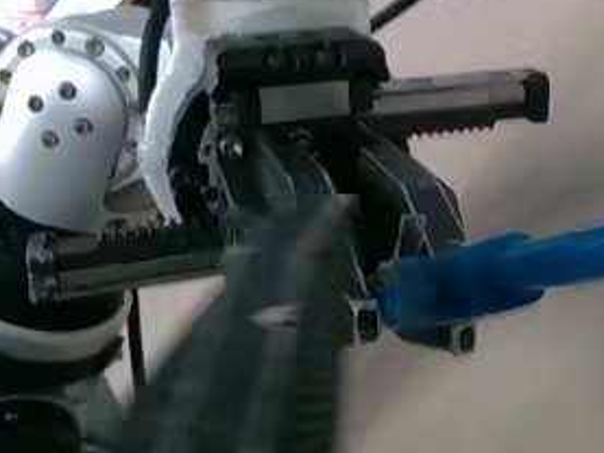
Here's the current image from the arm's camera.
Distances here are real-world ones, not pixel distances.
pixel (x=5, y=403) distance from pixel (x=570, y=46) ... 278 millimeters.
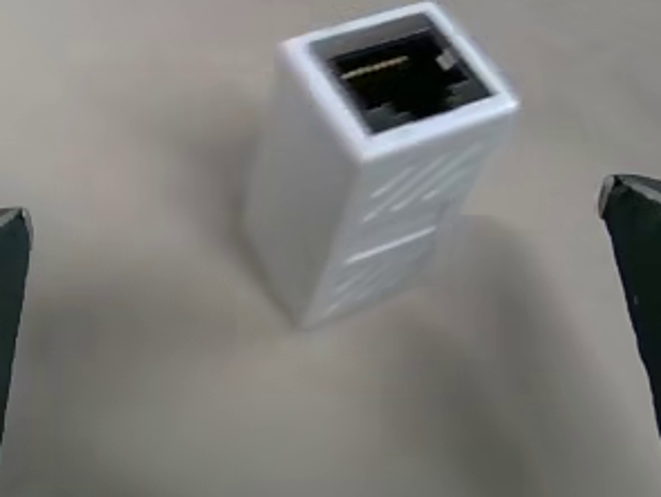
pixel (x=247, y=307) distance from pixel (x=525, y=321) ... 35 millimeters.
